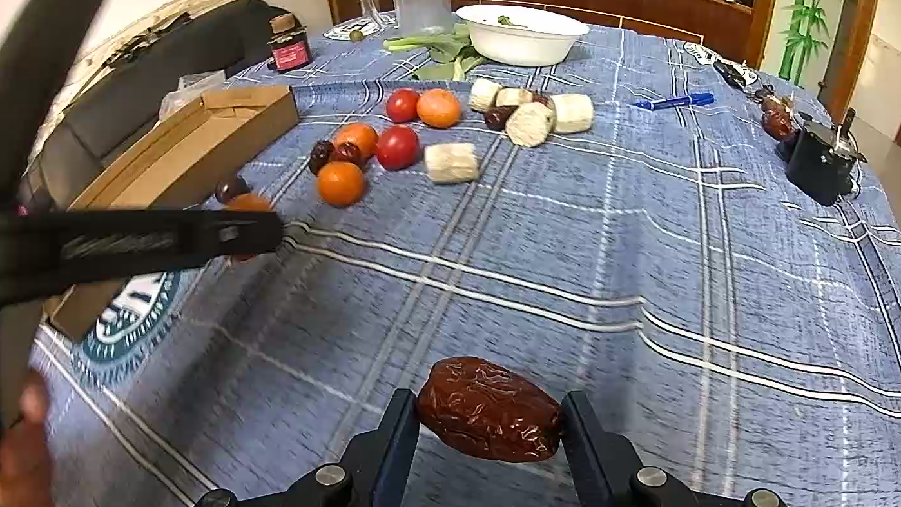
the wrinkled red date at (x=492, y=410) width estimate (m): 0.027
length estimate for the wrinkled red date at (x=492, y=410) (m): 0.042
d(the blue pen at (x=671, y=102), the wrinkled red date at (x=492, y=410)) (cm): 36.8
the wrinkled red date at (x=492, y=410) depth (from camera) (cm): 10.3
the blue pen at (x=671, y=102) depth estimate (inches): 13.0
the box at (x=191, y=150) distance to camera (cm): 33.3
